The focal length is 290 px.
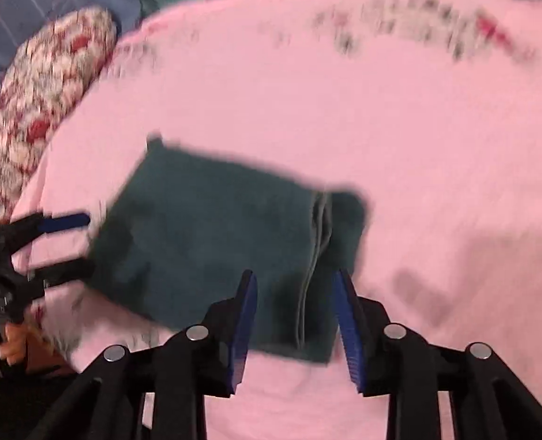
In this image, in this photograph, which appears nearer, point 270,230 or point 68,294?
point 270,230

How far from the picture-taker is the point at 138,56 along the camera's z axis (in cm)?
55.7

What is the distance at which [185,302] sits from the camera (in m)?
0.207

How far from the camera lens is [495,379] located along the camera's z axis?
4.8 centimetres

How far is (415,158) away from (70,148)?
58.6cm

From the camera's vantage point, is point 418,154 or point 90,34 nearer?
point 418,154

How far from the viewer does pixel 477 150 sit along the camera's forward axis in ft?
0.648

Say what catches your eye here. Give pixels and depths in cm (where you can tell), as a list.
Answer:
- pants (217, 251): 21.7 cm
- floral cushion (43, 77)

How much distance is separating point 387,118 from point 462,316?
0.186 m

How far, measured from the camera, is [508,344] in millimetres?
125

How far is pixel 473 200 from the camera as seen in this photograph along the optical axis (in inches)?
7.07

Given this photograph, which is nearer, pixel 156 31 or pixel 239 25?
pixel 239 25

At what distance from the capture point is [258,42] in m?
0.392

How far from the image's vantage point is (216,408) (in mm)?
162

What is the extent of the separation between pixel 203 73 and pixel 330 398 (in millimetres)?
436

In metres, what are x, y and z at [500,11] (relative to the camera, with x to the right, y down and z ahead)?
(0.381, -0.352, 0.272)

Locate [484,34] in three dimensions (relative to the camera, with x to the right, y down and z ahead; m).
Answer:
(0.297, -0.264, 0.262)

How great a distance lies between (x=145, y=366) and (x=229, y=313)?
0.033 meters
